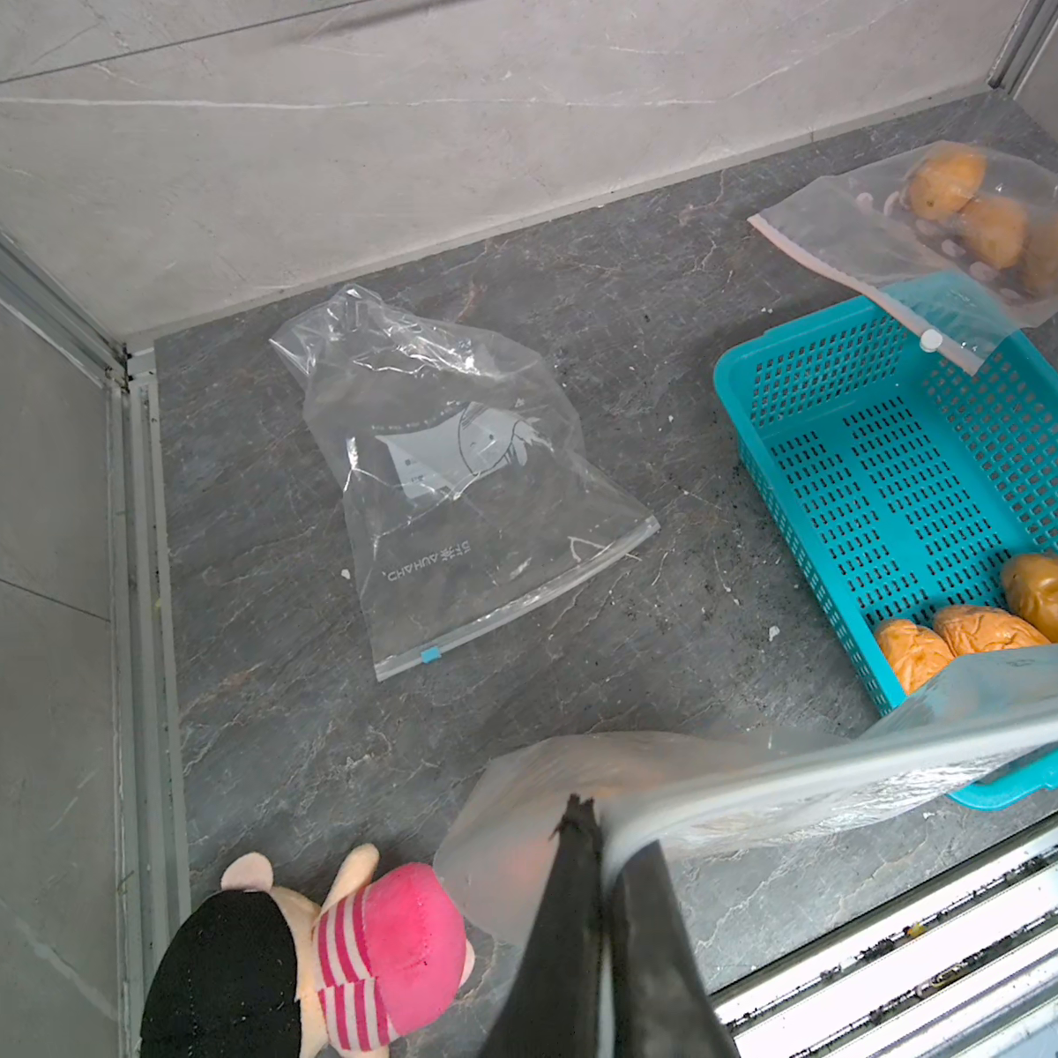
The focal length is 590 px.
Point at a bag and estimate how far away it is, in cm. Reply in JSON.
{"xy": [484, 516], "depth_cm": 54.8}
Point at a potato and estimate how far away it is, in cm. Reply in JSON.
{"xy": [1054, 597], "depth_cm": 45.9}
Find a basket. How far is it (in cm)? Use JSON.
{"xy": [925, 472], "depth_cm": 56.2}
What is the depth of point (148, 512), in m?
0.566
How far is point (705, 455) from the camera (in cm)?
57.4
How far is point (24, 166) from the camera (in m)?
0.506
